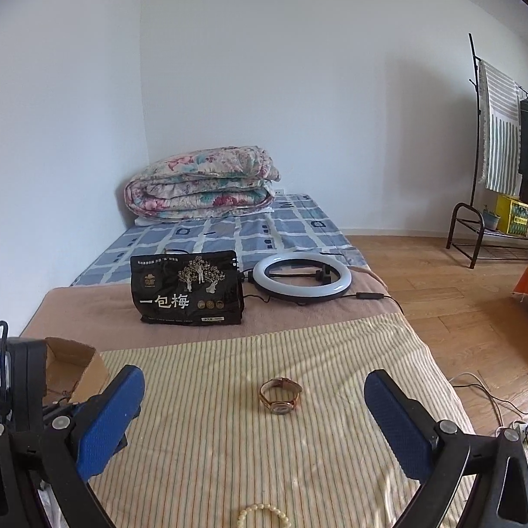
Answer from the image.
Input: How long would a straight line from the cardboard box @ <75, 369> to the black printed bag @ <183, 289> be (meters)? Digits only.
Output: 0.284
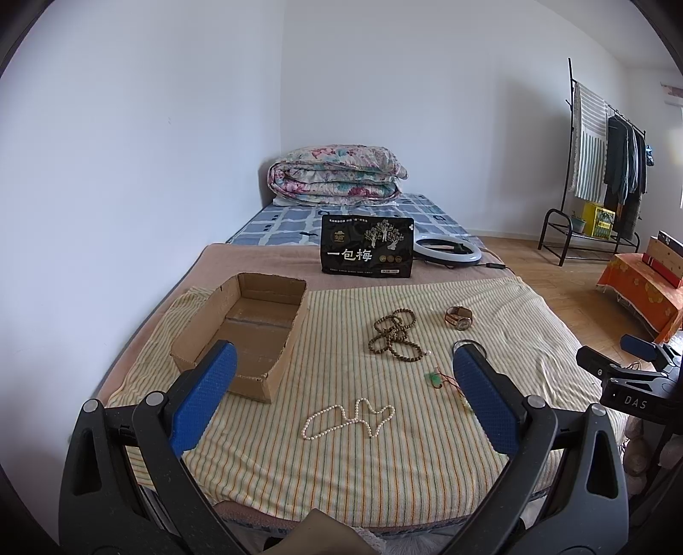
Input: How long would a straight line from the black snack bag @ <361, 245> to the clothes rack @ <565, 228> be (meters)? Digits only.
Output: 2.008
